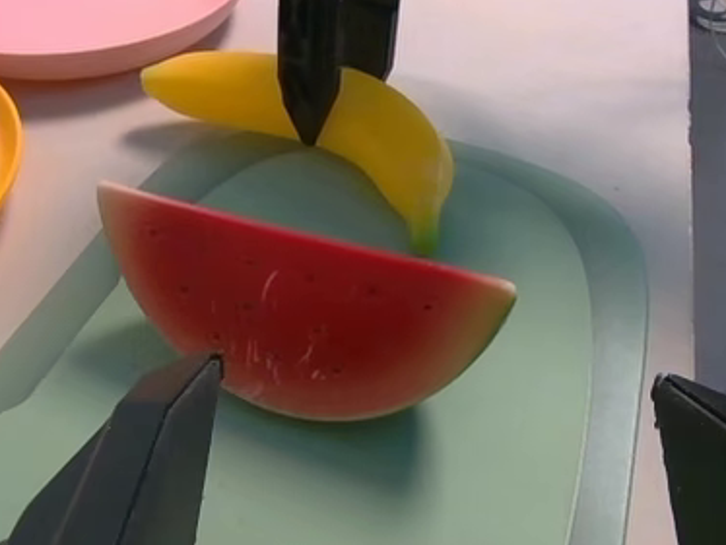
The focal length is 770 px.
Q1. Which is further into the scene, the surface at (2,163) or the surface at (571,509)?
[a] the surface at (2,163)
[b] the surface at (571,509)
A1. [a] the surface at (2,163)

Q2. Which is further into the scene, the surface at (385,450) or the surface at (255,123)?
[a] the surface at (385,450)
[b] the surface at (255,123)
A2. [b] the surface at (255,123)

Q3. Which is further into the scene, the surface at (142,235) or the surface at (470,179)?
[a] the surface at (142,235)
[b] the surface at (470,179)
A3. [b] the surface at (470,179)

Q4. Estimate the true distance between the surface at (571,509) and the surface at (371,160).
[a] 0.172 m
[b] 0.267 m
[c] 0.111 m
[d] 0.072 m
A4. [a] 0.172 m

